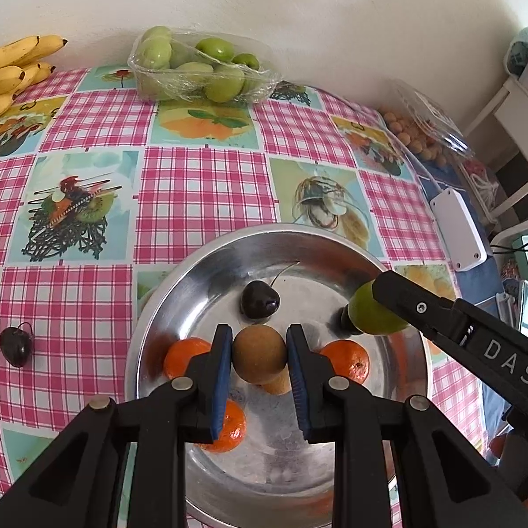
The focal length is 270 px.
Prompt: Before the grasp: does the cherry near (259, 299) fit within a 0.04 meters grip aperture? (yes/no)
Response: yes

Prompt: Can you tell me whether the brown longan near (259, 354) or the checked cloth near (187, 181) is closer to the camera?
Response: The brown longan.

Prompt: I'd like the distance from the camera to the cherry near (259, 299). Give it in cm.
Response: 18.8 centimeters, roughly.

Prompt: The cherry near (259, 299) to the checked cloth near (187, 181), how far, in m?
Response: Around 0.125 meters, point to point.

